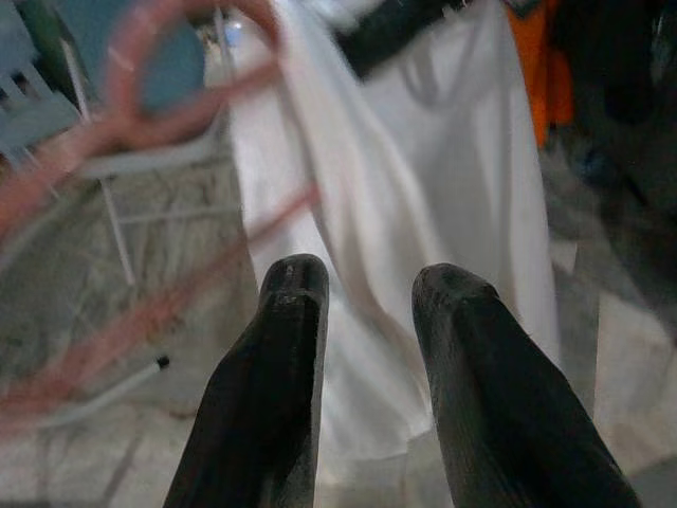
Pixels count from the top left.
Input: If I'm looking through this camera, how far away is the surface at (x=107, y=412)?
A) 36.8 inches
B) 21.1 inches
Output: A)
Input: what depth is the surface at (x=129, y=403) at
A) 37.0 inches
B) 3.6 inches
C) 7.9 inches
D) 17.1 inches
Output: A)
Input: What's the range from the camera to the surface at (x=642, y=387)?
A) 49.1 inches
B) 22.6 inches
C) 33.3 inches
D) 15.3 inches
Output: C)
